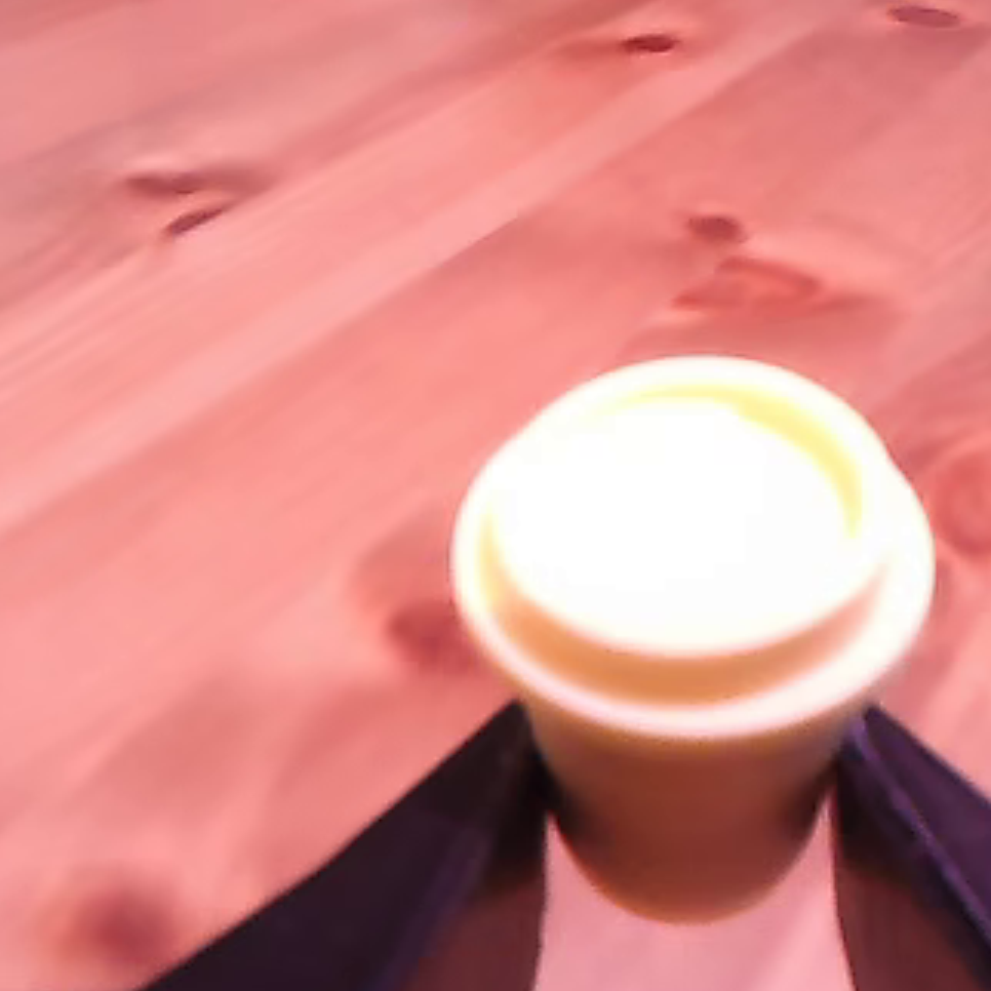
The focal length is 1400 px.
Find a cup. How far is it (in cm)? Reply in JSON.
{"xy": [694, 561], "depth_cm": 9.8}
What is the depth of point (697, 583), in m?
0.10
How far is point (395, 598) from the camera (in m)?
0.23
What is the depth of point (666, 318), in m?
0.30
